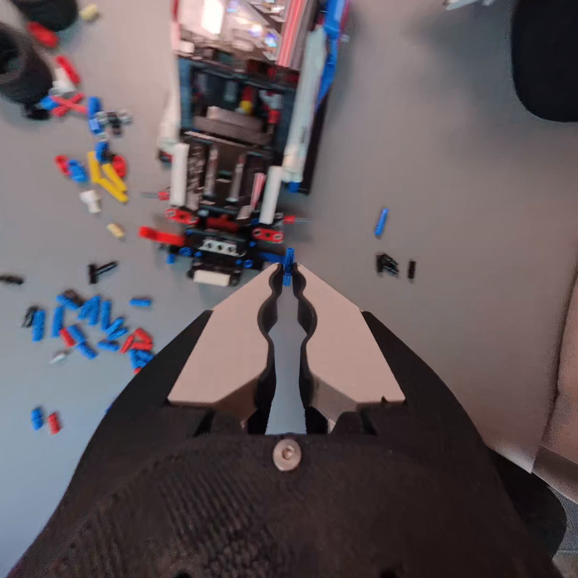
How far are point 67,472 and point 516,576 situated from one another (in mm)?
296

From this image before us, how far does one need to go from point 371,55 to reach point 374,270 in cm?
19.1

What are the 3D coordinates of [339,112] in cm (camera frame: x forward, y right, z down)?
(21.5, 4.5, -15.7)

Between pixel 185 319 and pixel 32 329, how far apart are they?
11.8 cm

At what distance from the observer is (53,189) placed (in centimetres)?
19.3

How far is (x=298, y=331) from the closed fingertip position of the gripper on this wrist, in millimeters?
86

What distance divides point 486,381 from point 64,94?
449 mm

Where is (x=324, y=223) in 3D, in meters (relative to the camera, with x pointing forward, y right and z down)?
(0.219, 0.032, -0.059)

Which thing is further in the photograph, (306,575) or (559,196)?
(559,196)

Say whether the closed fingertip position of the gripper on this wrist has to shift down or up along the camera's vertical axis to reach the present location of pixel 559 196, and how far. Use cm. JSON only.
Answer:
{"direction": "up", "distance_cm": 7.8}

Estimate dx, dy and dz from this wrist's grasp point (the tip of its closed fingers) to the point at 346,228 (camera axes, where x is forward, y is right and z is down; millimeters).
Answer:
(68, 52, -41)

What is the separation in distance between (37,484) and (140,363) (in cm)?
13.1

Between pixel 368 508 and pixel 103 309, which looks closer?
pixel 368 508

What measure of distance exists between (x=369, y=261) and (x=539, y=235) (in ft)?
0.581

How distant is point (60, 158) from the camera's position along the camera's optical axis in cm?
18.9

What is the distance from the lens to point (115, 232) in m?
0.194

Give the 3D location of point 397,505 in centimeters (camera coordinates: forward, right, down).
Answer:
(4.3, 2.0, 3.9)

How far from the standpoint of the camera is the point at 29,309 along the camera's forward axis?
19.1cm

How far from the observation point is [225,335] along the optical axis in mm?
84

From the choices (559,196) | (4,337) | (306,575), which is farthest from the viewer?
(559,196)

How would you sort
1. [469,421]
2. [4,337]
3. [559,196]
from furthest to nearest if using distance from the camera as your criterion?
[559,196], [4,337], [469,421]

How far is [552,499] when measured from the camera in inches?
9.40

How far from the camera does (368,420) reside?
0.061 meters

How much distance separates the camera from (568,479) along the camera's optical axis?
25.5cm

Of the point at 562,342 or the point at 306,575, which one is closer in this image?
the point at 306,575

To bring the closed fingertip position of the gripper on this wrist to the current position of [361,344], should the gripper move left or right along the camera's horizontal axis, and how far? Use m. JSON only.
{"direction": "right", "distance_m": 0.024}

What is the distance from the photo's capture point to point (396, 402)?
64 millimetres
